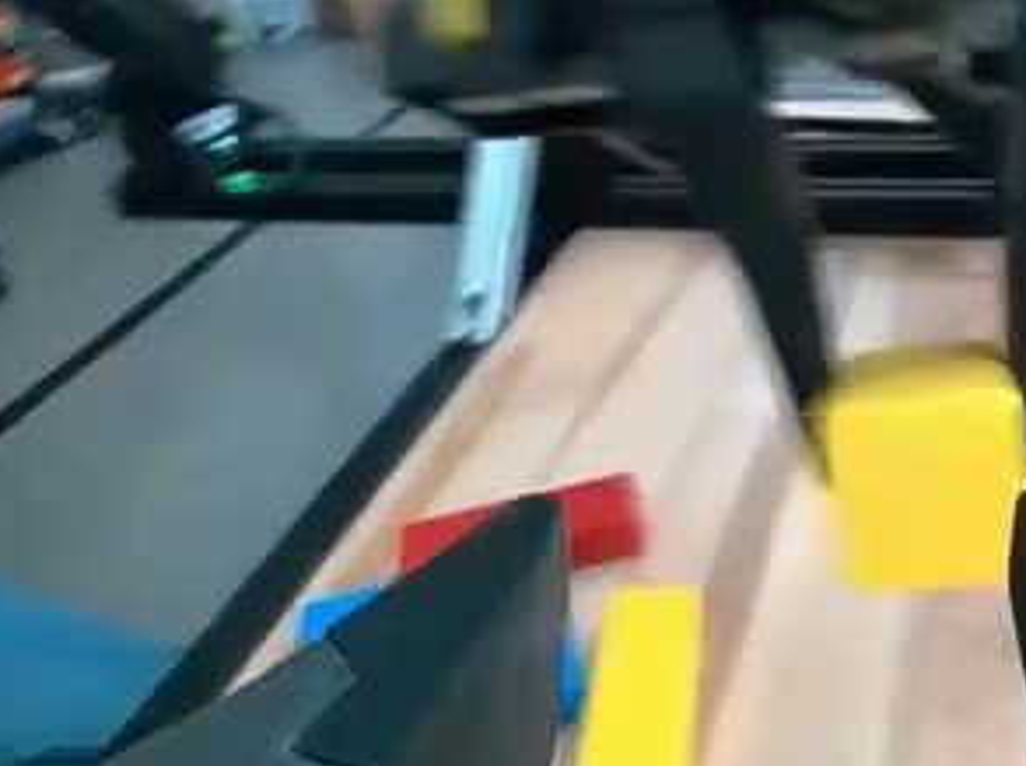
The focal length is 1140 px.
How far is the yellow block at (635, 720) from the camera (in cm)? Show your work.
Actual size ≈ 2.7 cm
Edges: (588, 715), (695, 727)
Size in pixels = sqrt((695 - 588)^2 + (727 - 715)^2) = 108 px
Distance = focal length * actual size / size in pixels = 1140 * 2.7 / 108 = 28.5 cm
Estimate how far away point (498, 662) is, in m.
0.083
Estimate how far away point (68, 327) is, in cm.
242.9
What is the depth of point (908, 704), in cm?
29.3
